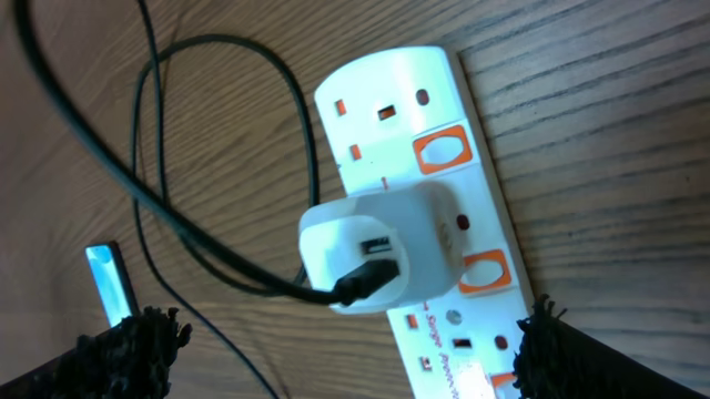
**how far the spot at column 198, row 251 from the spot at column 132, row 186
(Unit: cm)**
Around 23.7 cm.

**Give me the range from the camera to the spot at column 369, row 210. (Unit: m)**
Around 0.138 m.

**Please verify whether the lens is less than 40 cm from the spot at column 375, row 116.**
Yes.

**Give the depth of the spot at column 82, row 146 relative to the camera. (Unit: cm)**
Around 39.8 cm.

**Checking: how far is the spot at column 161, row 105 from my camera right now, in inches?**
Around 11.6 in.

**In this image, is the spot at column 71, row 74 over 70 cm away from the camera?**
No.

